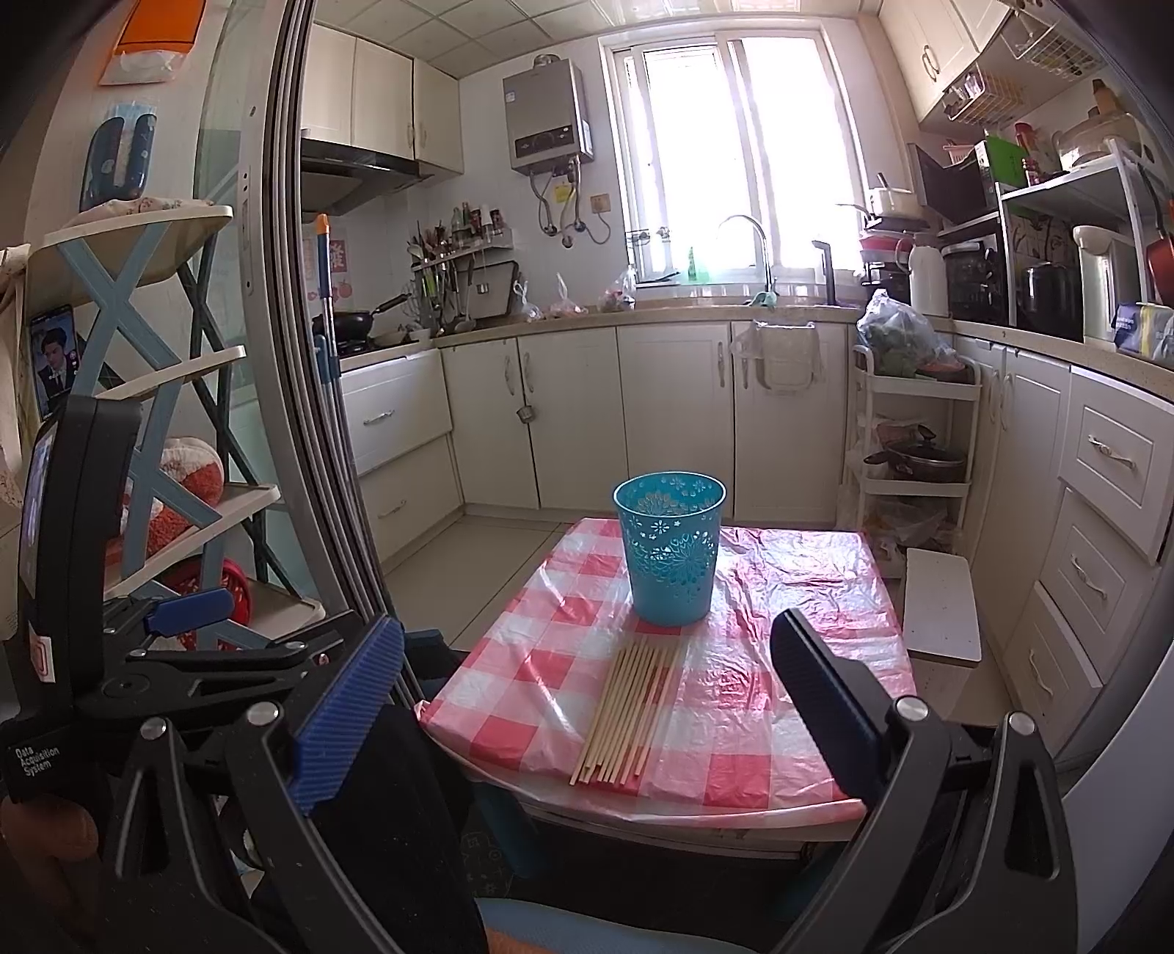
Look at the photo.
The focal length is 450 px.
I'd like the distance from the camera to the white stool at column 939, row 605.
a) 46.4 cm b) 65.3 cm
b
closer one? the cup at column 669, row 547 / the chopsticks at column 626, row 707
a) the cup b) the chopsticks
b
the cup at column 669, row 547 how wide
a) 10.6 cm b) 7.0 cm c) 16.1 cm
a
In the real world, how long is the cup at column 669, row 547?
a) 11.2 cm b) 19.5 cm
b
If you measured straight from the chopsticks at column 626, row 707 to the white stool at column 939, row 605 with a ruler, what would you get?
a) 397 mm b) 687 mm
b
